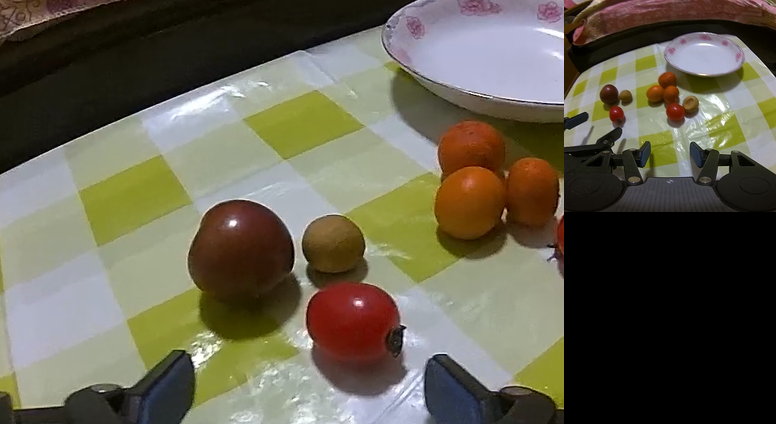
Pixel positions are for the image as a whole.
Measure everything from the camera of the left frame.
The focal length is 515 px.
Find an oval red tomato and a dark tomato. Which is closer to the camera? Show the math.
Oval red tomato: pixel (353, 323), depth ~ 17.0 cm
Dark tomato: pixel (241, 250), depth ~ 19.2 cm
Depths: 17.0 < 19.2
Closer to the camera: oval red tomato
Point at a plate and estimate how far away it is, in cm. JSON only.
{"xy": [519, 102], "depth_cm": 23.5}
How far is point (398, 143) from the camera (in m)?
0.281
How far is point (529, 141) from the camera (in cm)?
26.6
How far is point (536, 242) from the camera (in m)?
0.215
